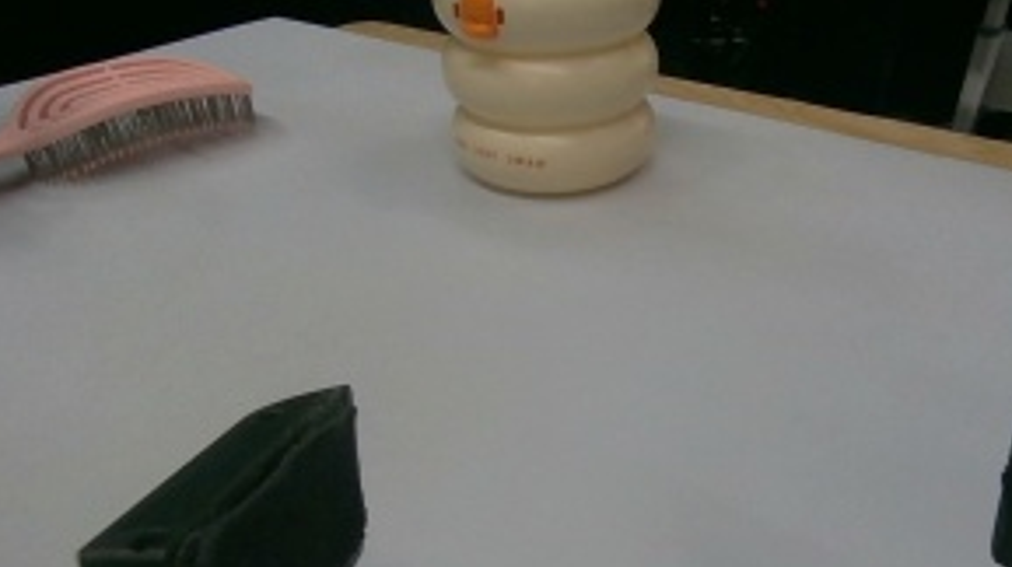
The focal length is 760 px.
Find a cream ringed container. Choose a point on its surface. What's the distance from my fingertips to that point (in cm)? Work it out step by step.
Where the fingertips would meet: pixel (661, 431), depth ≈ 11.2 cm
Cream ringed container: pixel (551, 78), depth ≈ 32.4 cm
Ahead = object depth - fingertip depth = 32.4 - 11.2 = 21.2 cm
Right of the fingertips ≈ -3.0 cm
Down from the fingertips ≈ -13.8 cm
Total distance = √(ahead² + right² + down²) = √(21.2² + (-3.0)² + (-13.8)²) = 25.5 cm
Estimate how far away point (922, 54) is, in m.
1.590
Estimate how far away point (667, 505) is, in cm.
21.1
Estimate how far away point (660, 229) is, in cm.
33.8
